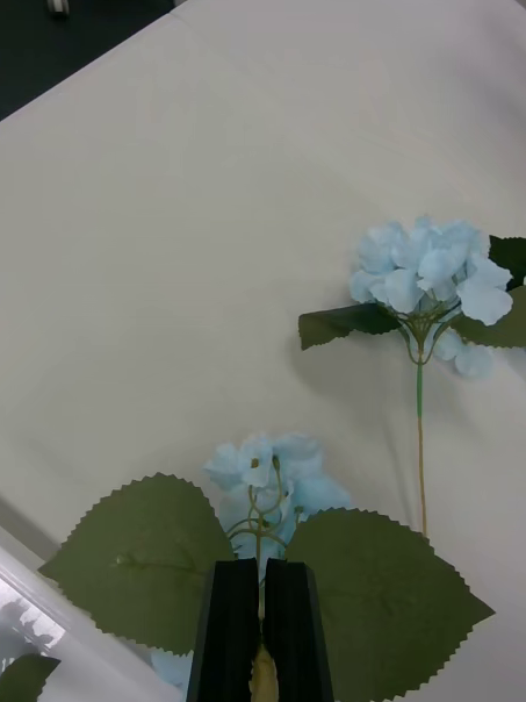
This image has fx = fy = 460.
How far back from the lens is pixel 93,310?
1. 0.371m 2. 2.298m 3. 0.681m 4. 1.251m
1
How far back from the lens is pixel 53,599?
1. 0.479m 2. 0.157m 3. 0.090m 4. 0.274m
4
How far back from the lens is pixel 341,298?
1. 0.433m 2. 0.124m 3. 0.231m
1
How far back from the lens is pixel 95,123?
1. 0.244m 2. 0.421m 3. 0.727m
2
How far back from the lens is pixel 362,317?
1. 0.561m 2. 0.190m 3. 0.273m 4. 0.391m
4
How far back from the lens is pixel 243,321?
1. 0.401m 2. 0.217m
1
